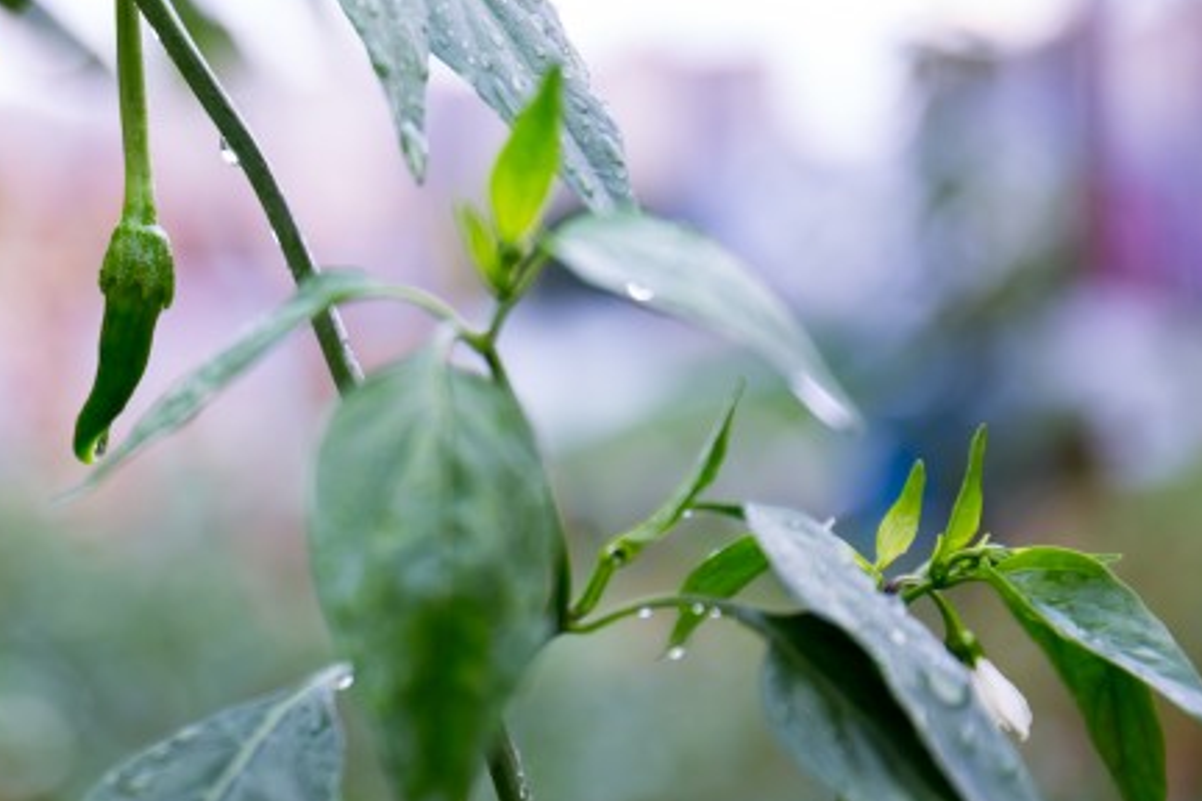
Please give distance of point (360, 591) from the green chili pepper located at (126, 326).
~8.4cm
Find the difference in distance from the camera, the green chili pepper located at (126, 326) versus point (454, 607).
~8.0cm
Point (454, 607) is how far from point (388, 568)?
~0.7cm
distance camera point (388, 568)
~30.1cm
Estimate the camera's range to point (360, 591).
~30.1cm
Distance of point (396, 421) from the lens?
~30.8cm
